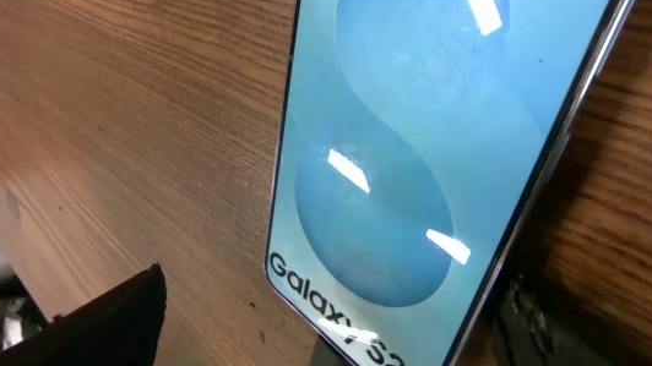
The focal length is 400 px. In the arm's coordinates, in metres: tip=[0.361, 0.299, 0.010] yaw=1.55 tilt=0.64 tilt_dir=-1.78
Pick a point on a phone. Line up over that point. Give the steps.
Phone: at (460, 18)
Where the gripper would land: (359, 263)
Error right in the picture: about 0.021 m
Error up in the picture: about 0.061 m
Picture right, in the arm's axes = (cos(yaw), sin(yaw)) = (cos(1.55), sin(1.55)) = (0.021, 1.000)
Picture up, in the arm's axes = (-sin(yaw), cos(yaw)) = (-1.000, 0.021)
Move = error right * picture right + error up * picture up = 0.021 * (0.021, 1.000) + 0.061 * (-1.000, 0.021) = (-0.061, 0.022) m
Target = tip + move = (0.361, 0.299) + (-0.061, 0.022) = (0.300, 0.321) m
Length of the move = sqrt((-0.061)^2 + 0.022^2) = 0.065 m
Lined up already (within 0.02 m)? 0.065 >= 0.02, so no
